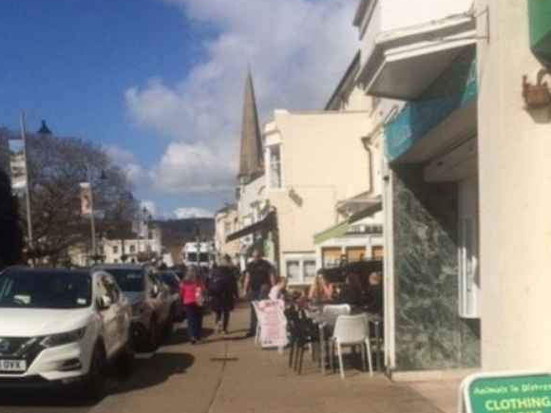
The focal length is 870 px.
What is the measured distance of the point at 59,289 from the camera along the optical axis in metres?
11.4

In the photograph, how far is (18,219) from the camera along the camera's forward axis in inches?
1328

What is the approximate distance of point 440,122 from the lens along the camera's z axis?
8.66m

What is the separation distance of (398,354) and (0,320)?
502 cm

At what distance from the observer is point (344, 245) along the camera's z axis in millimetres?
33064

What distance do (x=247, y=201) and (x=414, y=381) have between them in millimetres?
46053

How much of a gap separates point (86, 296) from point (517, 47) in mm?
7074

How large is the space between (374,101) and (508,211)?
2587cm

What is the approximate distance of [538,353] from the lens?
19.5ft

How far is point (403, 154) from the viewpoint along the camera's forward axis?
427 inches

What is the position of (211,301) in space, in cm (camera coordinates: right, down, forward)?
(-147, 217, 1991)

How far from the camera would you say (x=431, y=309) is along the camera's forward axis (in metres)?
11.4

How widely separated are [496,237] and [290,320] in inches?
289

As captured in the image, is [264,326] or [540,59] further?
[264,326]

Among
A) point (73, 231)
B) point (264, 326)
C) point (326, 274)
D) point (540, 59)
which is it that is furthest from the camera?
point (73, 231)

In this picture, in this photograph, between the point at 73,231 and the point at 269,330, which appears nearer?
the point at 269,330

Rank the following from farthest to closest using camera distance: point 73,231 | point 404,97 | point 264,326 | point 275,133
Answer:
1. point 73,231
2. point 275,133
3. point 264,326
4. point 404,97

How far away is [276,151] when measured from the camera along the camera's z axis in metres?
37.6

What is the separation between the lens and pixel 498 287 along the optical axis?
6.41m

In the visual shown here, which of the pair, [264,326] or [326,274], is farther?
[326,274]

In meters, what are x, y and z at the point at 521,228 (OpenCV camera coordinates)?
(1.69, 0.15, 6.07)

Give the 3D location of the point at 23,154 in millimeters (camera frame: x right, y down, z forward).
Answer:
(-7996, -1656, 27384)

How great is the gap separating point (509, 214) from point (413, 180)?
5.37m
